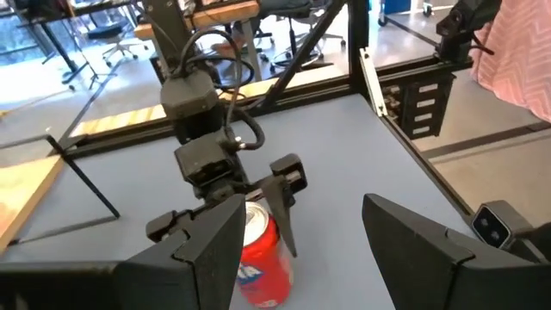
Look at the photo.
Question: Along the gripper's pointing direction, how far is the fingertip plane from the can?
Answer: 13.1 cm

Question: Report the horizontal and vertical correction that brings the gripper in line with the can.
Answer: 2.4 cm to the left; 15.2 cm down

